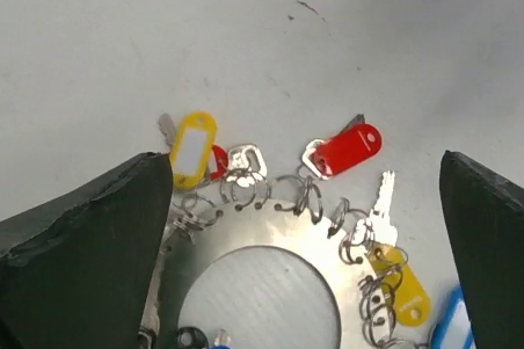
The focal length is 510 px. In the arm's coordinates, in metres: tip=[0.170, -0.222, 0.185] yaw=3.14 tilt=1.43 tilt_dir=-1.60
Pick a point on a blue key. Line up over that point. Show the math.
Blue key: pixel (453, 342)
Going straight down, the gripper lands at: (250, 278)
Offset right in the picture ~ 0.114 m
Offset up in the picture ~ -0.031 m
Picture right, in the arm's axes = (cos(yaw), sin(yaw)) = (cos(3.14), sin(3.14)) = (-1.000, 0.002)
Picture up, in the arm's axes = (-sin(yaw), cos(yaw)) = (-0.002, -1.000)
Move = offset right * picture right + offset up * picture up = 0.114 * (-1.000, 0.002) + (-0.031) * (-0.002, -1.000) = (-0.114, 0.031) m
Goal = tip + move = (0.170, -0.222) + (-0.114, 0.031) = (0.056, -0.191) m
Length of the move = sqrt((-0.114)**2 + 0.031**2) = 0.118 m
Lined up to begin with (within 0.02 m)? 0.118 >= 0.02, so no
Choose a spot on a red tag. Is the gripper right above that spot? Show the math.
Red tag: pixel (354, 145)
Going straight down, the gripper lands at: (250, 278)
Offset right in the picture ~ 0.060 m
Offset up in the picture ~ 0.082 m
Picture right, in the arm's axes = (cos(yaw), sin(yaw)) = (cos(3.14), sin(3.14)) = (-1.000, 0.002)
Picture up, in the arm's axes = (-sin(yaw), cos(yaw)) = (-0.002, -1.000)
Move = offset right * picture right + offset up * picture up = 0.060 * (-1.000, 0.002) + 0.082 * (-0.002, -1.000) = (-0.060, -0.082) m
Goal = tip + move = (0.170, -0.222) + (-0.060, -0.082) = (0.110, -0.304) m
Length of the move = sqrt((-0.060)**2 + (-0.082)**2) = 0.102 m
Lined up (within 0.02 m)? 0.102 >= 0.02, so no
